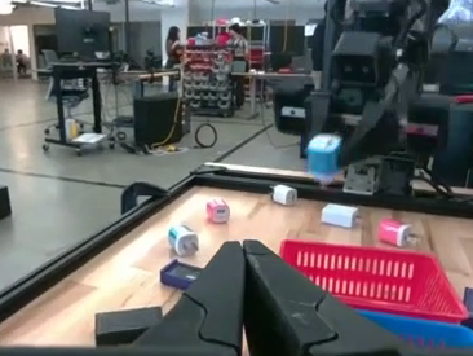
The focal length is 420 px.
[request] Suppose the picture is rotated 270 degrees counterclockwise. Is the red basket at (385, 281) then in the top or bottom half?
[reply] bottom
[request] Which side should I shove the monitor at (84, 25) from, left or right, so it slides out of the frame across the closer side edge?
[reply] right
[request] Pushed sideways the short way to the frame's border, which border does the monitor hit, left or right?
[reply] left
